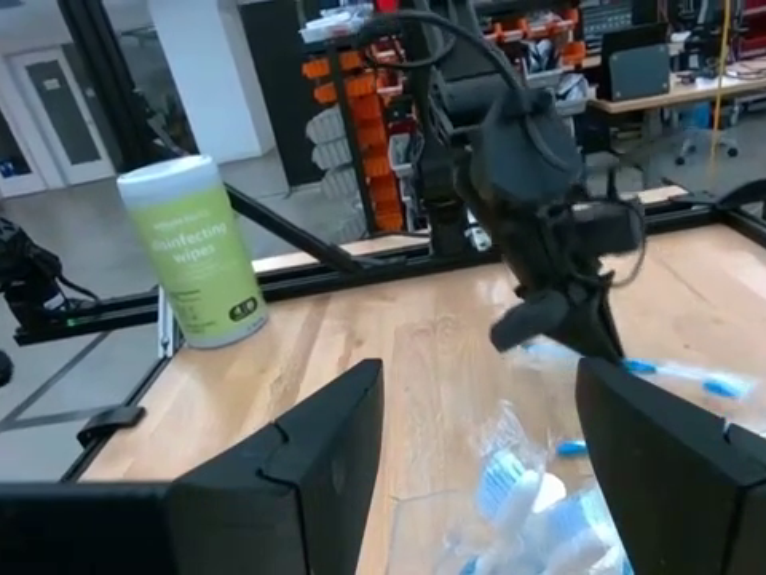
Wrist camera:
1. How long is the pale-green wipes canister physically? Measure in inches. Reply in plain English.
8.5 inches.
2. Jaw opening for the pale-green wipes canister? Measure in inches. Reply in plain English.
Something like 4.0 inches.
